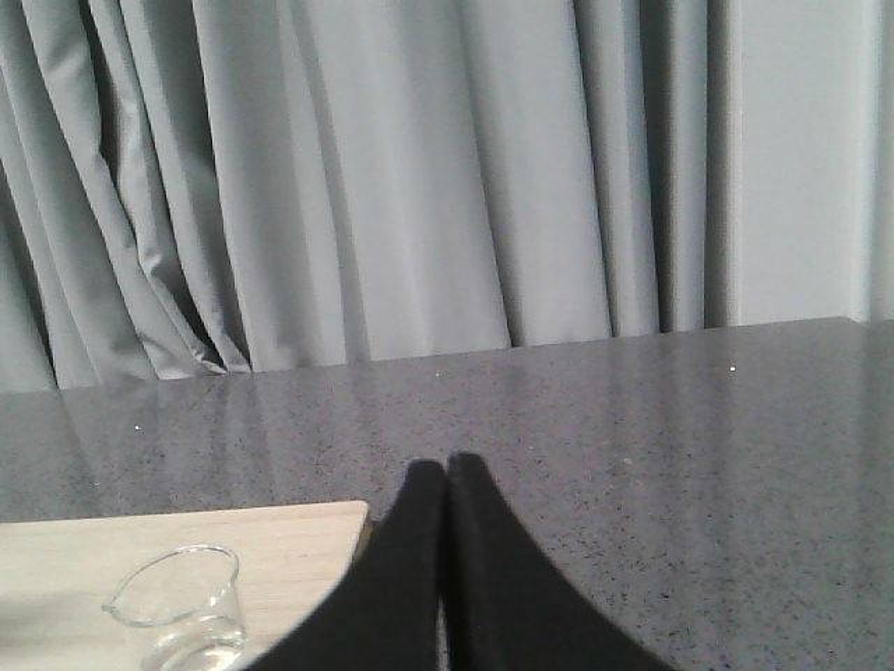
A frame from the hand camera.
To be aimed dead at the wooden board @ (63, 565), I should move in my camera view down.
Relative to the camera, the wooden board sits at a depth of 404 millimeters.
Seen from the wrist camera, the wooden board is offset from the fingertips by 224 millimeters to the left.
